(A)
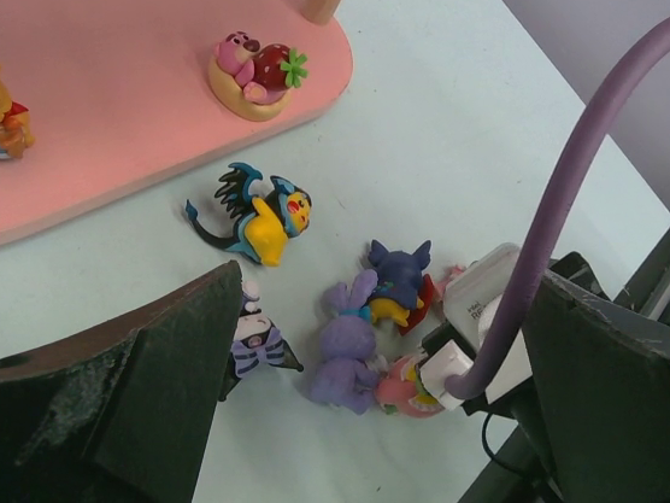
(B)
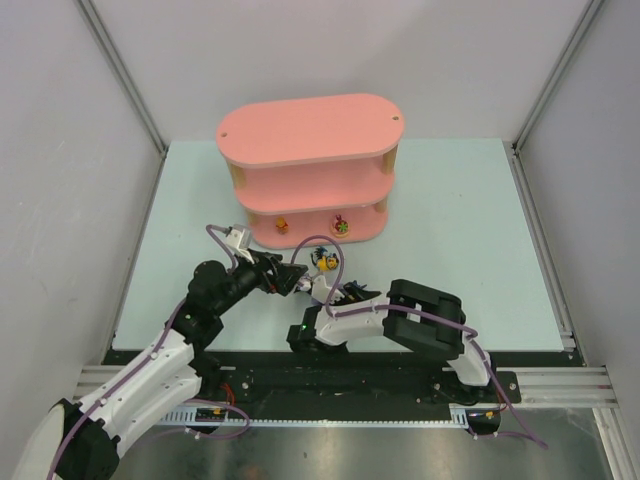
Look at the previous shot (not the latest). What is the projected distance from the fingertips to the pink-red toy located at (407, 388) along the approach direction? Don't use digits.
one centimetre
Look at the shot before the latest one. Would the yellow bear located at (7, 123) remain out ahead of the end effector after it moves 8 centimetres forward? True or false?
true
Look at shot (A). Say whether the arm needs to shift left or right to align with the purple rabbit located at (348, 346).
left
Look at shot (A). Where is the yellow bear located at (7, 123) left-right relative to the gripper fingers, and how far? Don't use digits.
left nineteen centimetres
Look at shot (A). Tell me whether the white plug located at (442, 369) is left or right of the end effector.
right
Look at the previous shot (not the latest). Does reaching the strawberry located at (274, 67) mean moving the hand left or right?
left
